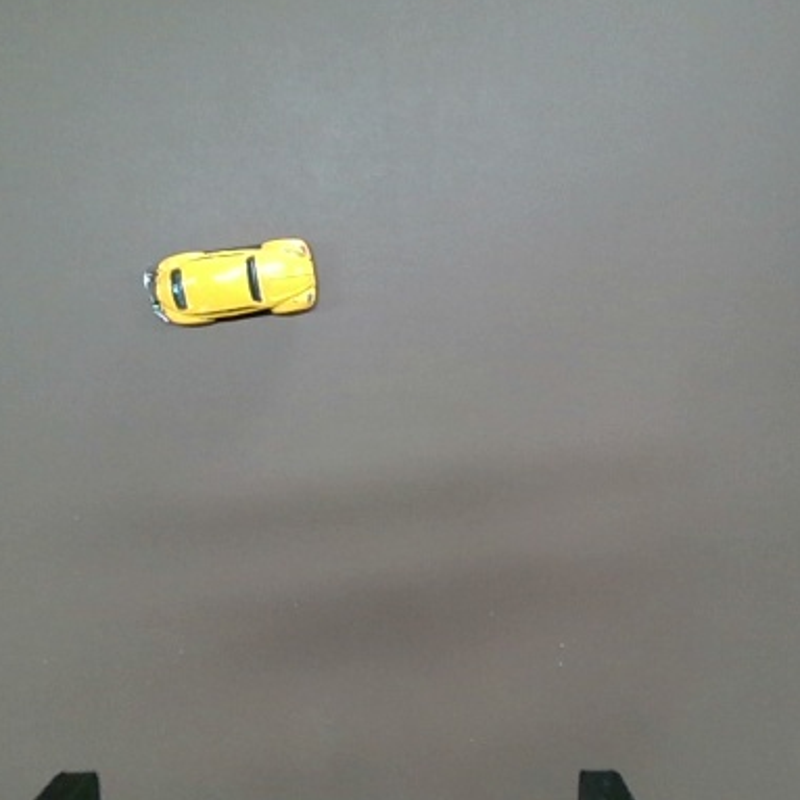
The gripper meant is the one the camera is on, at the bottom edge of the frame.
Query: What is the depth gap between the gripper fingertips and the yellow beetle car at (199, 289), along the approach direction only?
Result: 37.3 cm
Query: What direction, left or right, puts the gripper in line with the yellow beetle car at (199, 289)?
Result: left
